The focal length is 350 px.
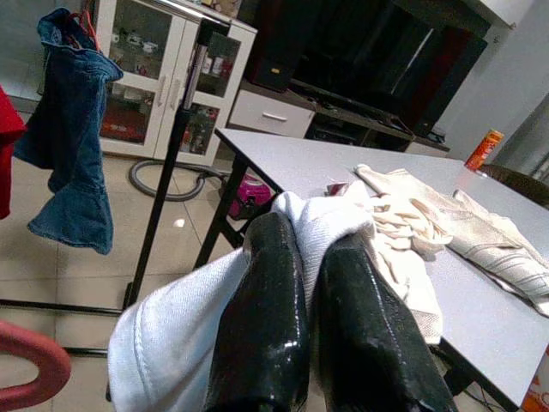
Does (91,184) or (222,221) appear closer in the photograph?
(91,184)

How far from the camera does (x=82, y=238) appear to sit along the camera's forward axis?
664mm

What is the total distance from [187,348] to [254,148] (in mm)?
672

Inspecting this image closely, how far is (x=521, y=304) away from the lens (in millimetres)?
586

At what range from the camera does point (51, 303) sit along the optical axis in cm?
95.4

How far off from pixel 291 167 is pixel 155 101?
3.710 ft

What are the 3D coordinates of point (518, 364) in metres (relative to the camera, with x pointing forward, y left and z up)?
(0.449, -0.317, -0.209)

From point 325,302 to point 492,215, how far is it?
106.4 centimetres

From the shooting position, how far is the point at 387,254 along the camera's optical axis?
524mm

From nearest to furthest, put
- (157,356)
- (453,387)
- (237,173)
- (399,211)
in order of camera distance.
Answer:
(157,356), (453,387), (399,211), (237,173)

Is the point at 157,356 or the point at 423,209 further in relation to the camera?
the point at 423,209

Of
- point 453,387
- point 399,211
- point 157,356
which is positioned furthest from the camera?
point 399,211

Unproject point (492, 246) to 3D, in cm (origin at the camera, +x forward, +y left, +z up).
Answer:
(63.9, -40.5, -8.1)

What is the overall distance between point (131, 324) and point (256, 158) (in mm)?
618

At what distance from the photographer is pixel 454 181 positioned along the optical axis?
3.853 feet

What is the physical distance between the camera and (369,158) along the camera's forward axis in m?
1.03

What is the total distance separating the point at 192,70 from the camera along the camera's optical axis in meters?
0.66

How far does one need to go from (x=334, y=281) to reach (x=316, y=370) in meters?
0.02

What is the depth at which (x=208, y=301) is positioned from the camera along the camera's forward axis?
0.327ft

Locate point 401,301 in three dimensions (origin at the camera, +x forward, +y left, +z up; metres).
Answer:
(0.065, -0.024, -0.019)

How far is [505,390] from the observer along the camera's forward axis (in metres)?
0.40

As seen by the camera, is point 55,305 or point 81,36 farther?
point 55,305

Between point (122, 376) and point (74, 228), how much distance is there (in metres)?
0.66
